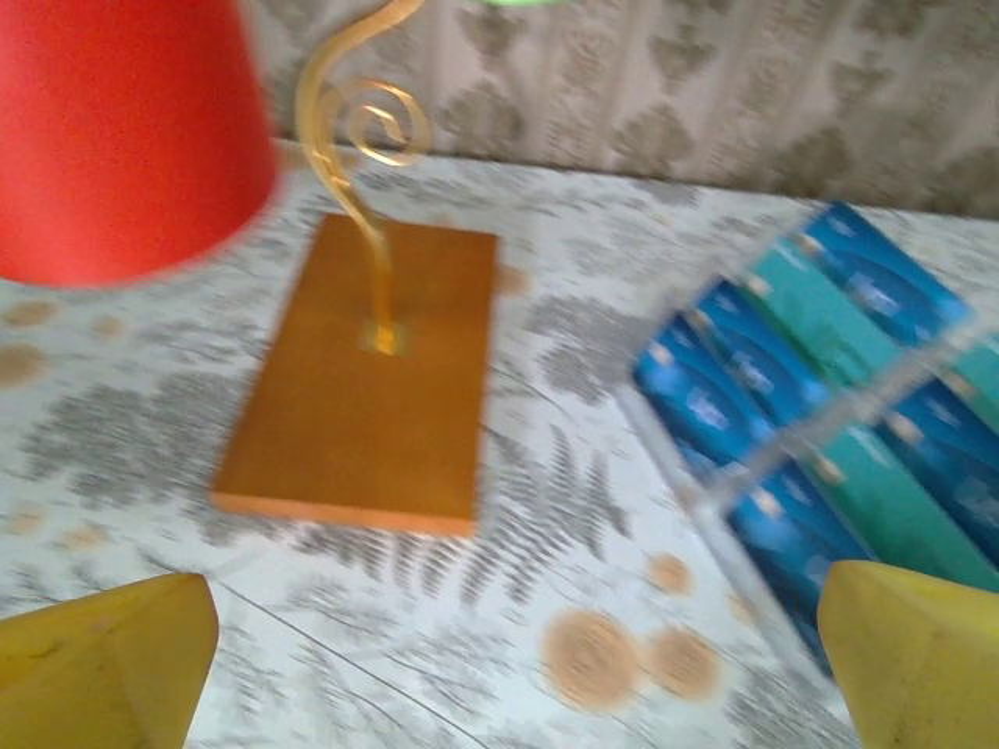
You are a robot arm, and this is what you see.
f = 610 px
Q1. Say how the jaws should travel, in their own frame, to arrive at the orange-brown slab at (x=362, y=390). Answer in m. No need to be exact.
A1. left by 0.08, down by 0.07, forward by 0.21

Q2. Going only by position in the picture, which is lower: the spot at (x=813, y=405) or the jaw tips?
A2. the jaw tips

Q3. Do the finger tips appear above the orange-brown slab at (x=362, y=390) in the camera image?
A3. no

